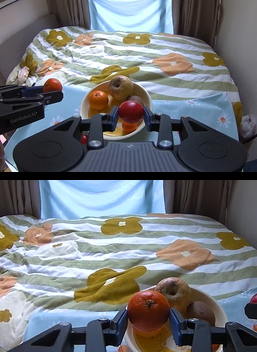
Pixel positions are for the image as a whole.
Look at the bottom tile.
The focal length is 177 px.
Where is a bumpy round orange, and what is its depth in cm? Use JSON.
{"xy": [147, 311], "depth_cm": 13.5}
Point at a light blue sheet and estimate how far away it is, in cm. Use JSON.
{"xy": [101, 181], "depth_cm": 131.1}
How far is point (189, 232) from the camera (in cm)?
107.0
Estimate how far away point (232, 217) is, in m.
1.30
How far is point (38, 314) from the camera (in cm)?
33.3
